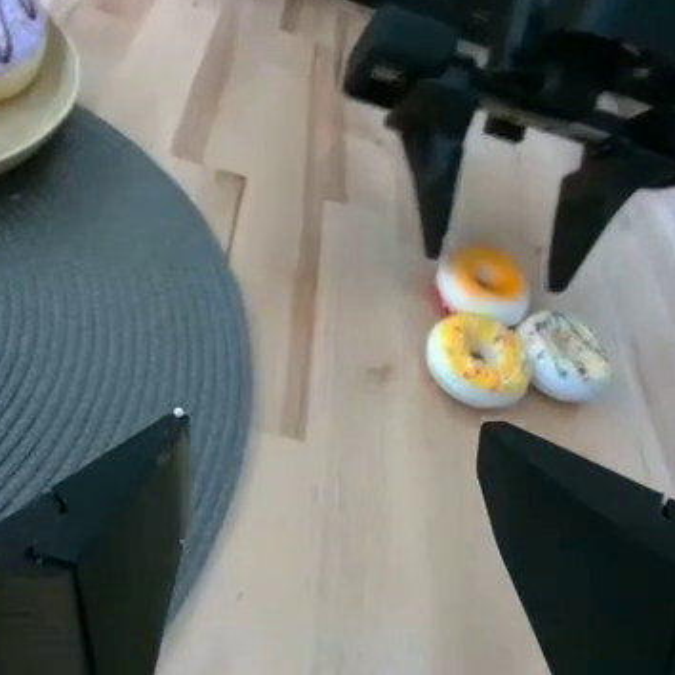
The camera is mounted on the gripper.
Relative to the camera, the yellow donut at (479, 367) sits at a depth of 26.8 centimetres.
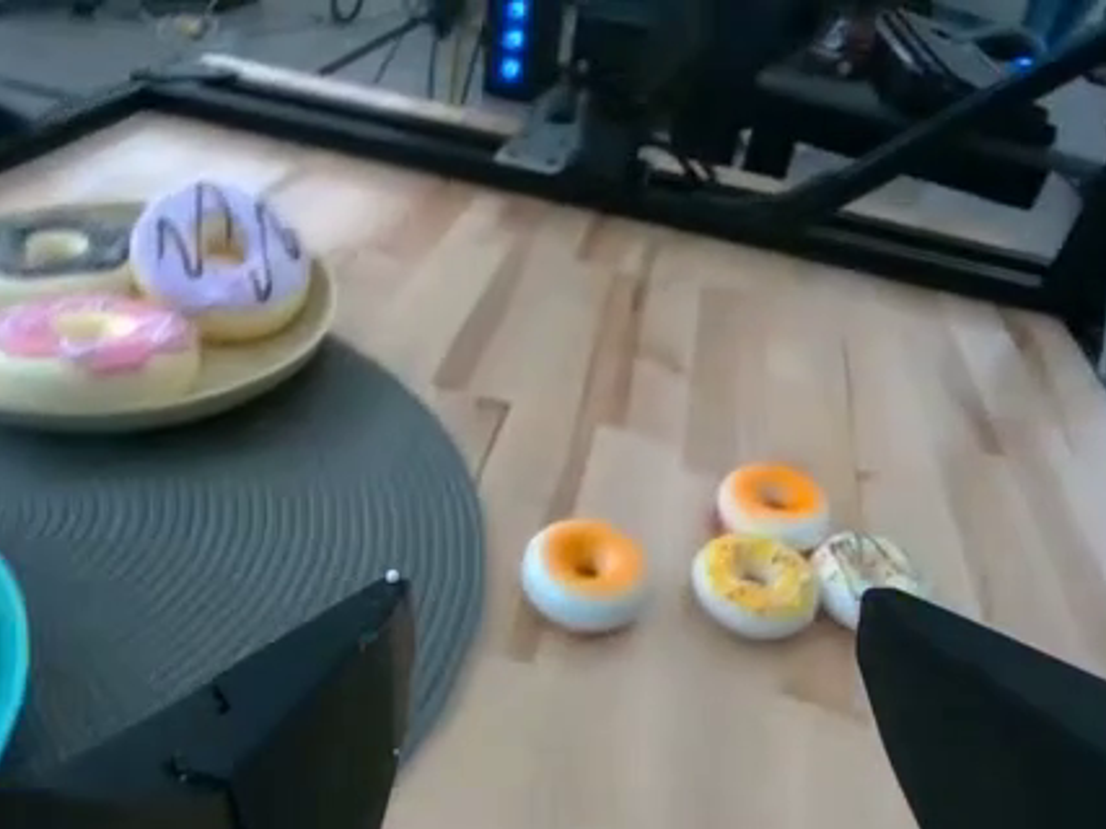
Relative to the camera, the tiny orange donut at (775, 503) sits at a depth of 36.3 centimetres.
